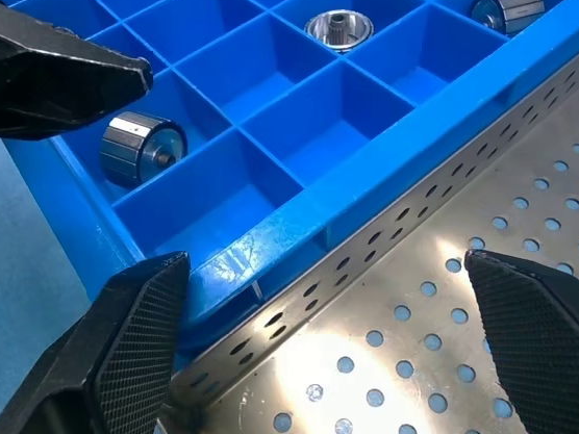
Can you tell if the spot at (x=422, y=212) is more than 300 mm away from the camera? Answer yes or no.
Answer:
No.
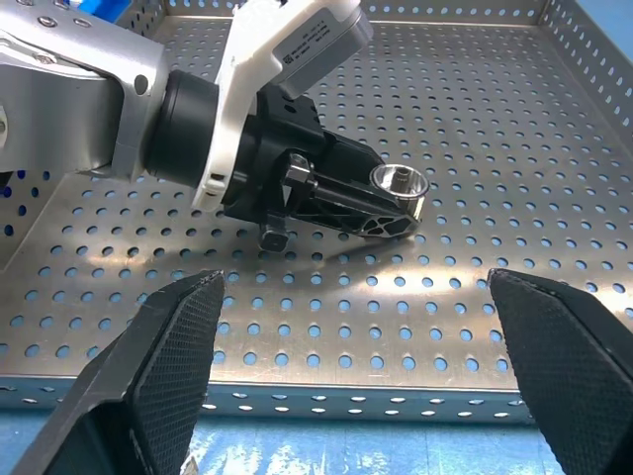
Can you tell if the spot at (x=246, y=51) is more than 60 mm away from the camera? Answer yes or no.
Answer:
Yes.
